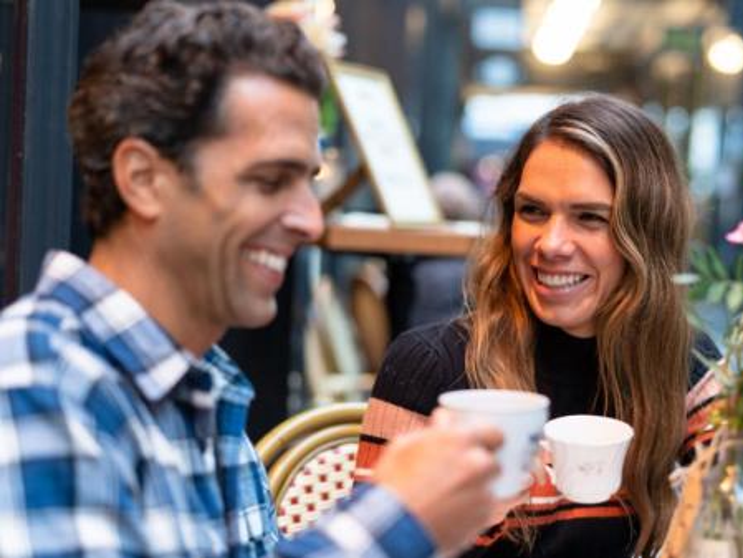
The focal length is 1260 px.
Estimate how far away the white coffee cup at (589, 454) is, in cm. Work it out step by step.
Edges: (543, 436), (633, 436)
True size: about 10.8 cm
Apparent size = 633 - 543 = 90 px
Distance = focal length * true size / apparent size = 1260 * 10.8 / 90 = 151.2 cm
